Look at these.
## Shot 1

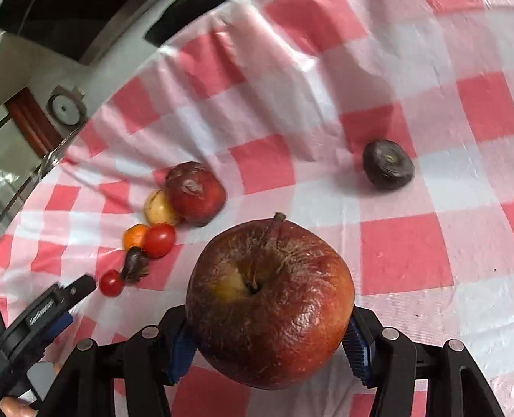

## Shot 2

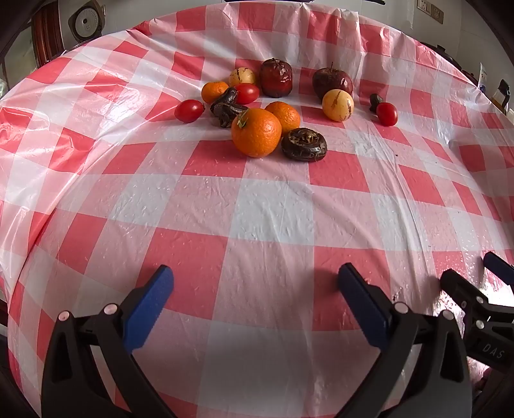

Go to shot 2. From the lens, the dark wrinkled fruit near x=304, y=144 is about 16.2 centimeters away.
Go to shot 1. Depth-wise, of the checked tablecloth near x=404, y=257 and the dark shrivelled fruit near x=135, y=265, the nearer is the checked tablecloth.
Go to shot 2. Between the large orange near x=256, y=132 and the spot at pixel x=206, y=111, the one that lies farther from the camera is the spot at pixel x=206, y=111.
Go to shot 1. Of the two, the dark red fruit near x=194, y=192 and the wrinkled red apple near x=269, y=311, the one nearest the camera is the wrinkled red apple.
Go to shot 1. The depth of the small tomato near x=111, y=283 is 21.8 centimeters.
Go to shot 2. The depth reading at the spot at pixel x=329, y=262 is 11.8 centimeters.
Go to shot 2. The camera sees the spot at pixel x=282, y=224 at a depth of 13.5 centimeters.
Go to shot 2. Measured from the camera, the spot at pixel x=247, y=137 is 15.1 centimeters away.
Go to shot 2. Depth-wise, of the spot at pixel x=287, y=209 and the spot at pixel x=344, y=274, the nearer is the spot at pixel x=344, y=274.
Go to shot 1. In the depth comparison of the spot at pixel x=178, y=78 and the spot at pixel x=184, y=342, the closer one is the spot at pixel x=184, y=342.
